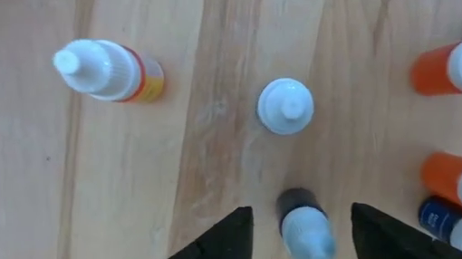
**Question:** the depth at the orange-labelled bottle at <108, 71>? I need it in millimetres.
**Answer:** About 79 mm from the camera.

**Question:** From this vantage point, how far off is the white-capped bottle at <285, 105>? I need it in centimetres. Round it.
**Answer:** The depth is 8 cm.

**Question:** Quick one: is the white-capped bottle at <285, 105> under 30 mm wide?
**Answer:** Yes.

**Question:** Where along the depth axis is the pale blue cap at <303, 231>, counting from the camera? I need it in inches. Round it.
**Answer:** Around 3 in.

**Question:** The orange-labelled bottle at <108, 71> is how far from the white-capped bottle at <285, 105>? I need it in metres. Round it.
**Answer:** Approximately 0.05 m.

